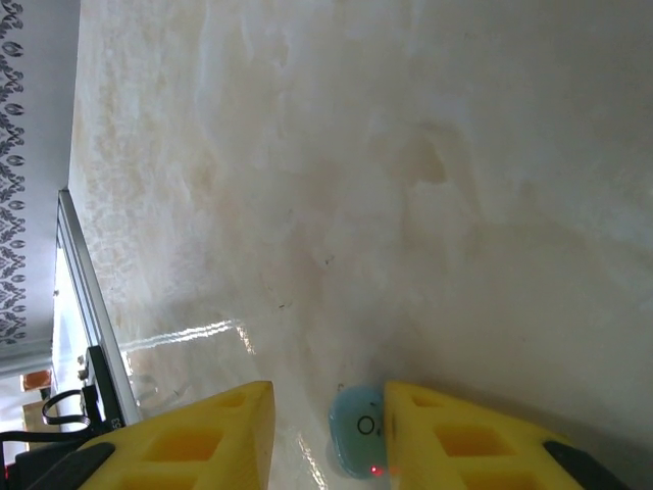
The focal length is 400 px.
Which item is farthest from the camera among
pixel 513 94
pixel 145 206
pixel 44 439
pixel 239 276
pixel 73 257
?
pixel 73 257

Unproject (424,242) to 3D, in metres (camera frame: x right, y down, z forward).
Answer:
(0.022, -0.002, 0.090)

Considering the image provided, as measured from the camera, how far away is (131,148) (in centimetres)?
25.1

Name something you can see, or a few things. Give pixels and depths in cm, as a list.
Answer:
- pale blue bud (357, 441): 9.8 cm

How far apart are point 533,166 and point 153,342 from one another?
0.233 metres

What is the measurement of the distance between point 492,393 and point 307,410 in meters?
0.066

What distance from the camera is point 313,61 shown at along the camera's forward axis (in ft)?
0.377

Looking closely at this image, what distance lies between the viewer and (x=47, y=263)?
52.4 cm

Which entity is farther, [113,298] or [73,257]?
[73,257]

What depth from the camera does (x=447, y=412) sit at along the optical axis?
0.240 ft

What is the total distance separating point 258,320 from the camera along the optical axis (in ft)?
0.484

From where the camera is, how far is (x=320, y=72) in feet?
0.370

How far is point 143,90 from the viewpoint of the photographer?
0.225m

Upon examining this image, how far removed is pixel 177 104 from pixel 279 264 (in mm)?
108

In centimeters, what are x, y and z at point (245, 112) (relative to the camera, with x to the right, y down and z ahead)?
(-2.9, -4.9, 14.5)

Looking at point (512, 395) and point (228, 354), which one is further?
point (228, 354)

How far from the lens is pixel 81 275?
1.343ft

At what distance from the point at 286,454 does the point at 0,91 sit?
1.444 ft
